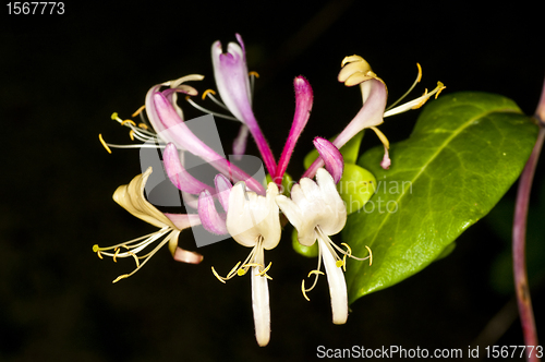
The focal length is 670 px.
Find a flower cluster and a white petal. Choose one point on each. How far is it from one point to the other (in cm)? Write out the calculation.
Flower cluster: at (240, 188), depth: about 9.8 cm
White petal: at (335, 285), depth: about 10.7 cm
Gap across the image: about 2.1 cm
Depth gap = 10.7 - 9.8 = 0.9 cm
Total distance = sqrt(gap across the image^2 + depth gap^2) = sqrt(2.1^2 + 0.9^2) = 2.3 cm
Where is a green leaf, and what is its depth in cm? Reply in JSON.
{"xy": [436, 184], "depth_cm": 11.4}
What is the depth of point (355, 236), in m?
0.114
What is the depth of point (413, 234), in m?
0.109
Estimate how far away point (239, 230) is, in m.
0.101
